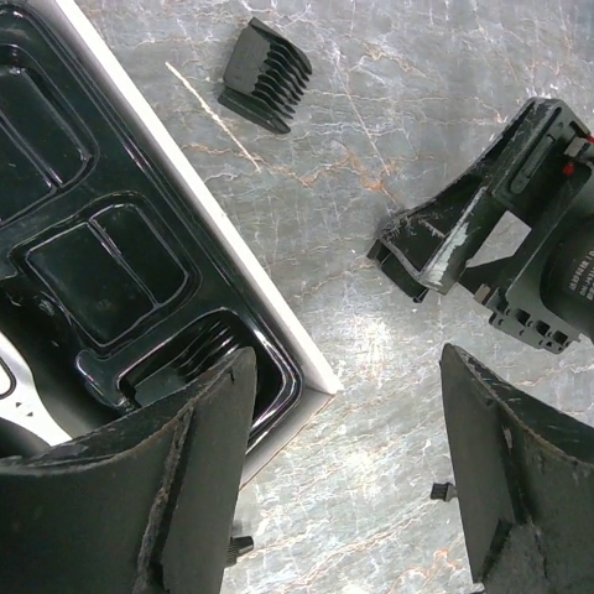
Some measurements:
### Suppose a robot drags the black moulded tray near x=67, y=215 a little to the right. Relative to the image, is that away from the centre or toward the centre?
toward the centre

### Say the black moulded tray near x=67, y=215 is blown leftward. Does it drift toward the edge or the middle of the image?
the edge

